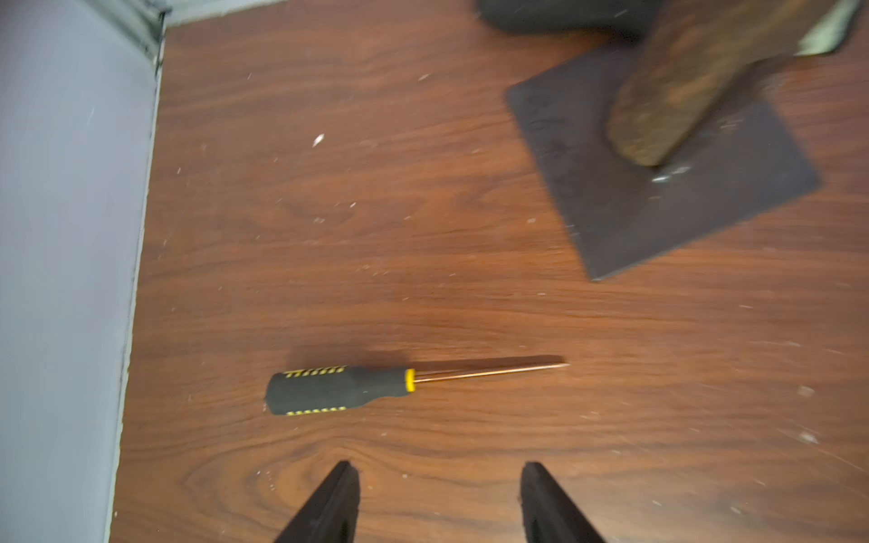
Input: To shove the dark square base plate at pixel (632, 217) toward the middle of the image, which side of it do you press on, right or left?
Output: Right.
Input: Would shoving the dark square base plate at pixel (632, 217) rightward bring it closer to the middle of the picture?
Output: No.
